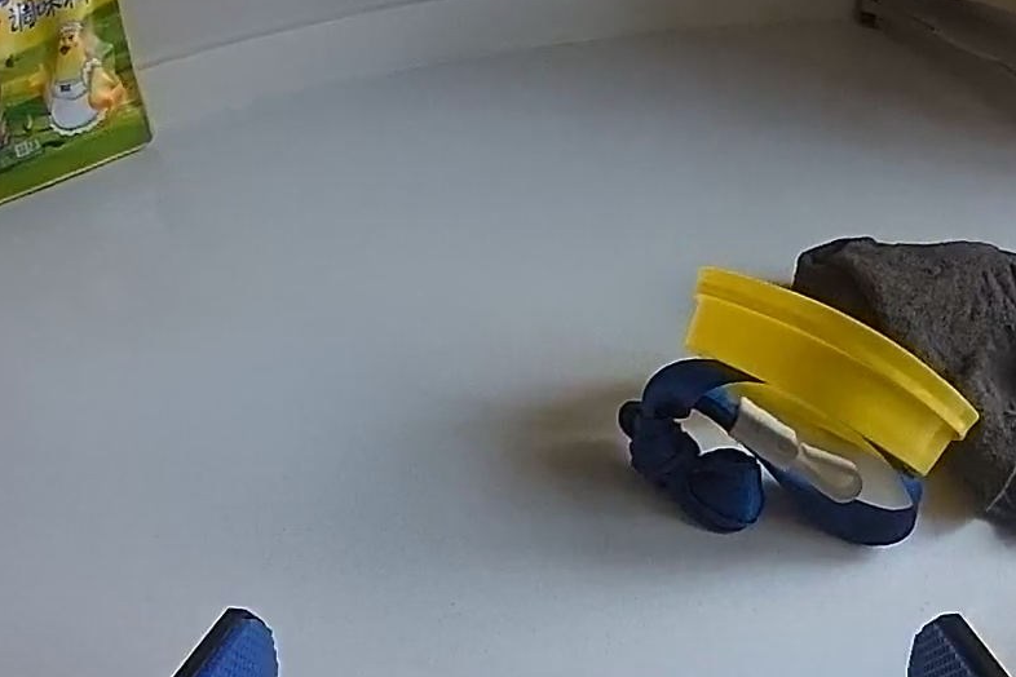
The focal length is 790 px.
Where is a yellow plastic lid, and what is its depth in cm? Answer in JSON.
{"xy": [783, 339], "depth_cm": 16.3}
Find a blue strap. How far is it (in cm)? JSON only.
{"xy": [719, 490], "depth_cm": 19.3}
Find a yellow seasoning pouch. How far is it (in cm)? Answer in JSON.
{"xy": [22, 35], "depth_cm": 31.4}
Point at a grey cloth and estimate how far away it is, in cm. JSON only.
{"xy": [992, 321], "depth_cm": 22.7}
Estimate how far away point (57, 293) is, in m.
0.279
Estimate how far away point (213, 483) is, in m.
0.207
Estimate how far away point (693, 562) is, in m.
0.189
